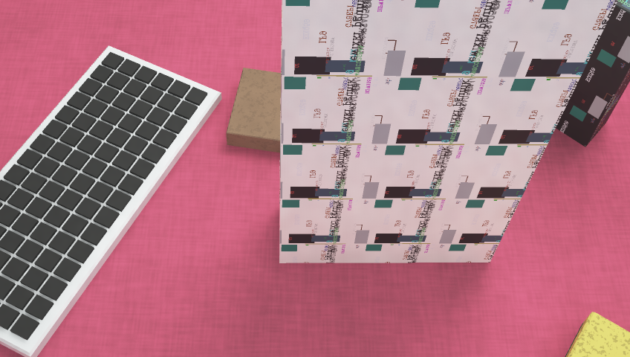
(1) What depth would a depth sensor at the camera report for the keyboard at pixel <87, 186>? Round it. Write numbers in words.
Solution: seventy-one centimetres
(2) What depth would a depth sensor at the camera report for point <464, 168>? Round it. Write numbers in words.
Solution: fifty-eight centimetres
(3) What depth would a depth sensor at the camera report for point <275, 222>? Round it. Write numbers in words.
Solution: seventy-two centimetres
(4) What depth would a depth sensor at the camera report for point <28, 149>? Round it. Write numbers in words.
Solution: seventy-three centimetres
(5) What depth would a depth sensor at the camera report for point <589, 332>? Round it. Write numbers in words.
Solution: sixty-five centimetres
